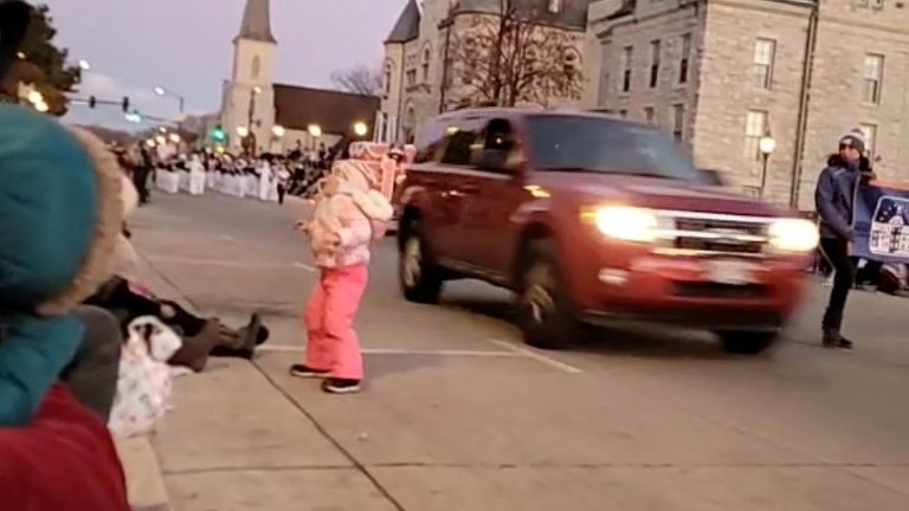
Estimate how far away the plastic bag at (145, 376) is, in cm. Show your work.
Opposite edges: (152, 315), (130, 437)
Physical size: about 34.3 cm
Apparent size = sqrt((152 - 130)^2 + (437 - 315)^2) = 124 px
Focal length: about 1300 px
Distance from the camera = focal length * physical size / apparent size = 1300 * 34.3 / 124 = 359.6 cm
